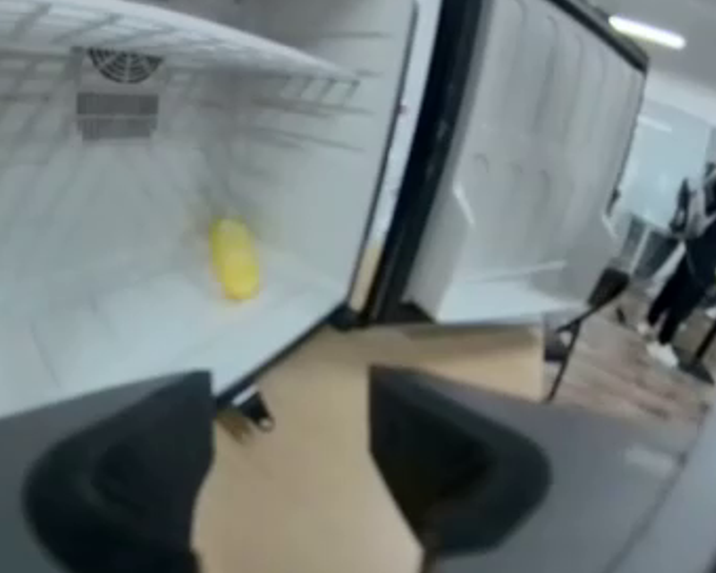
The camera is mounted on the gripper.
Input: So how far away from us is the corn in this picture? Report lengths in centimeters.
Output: 31.8cm.
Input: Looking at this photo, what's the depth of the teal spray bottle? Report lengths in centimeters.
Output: I don't see any teal spray bottle in this image.
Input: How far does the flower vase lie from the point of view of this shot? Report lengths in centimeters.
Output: I can't tell, because I don't see any flower vase.
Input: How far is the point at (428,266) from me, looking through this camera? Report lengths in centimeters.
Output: 36.2cm.
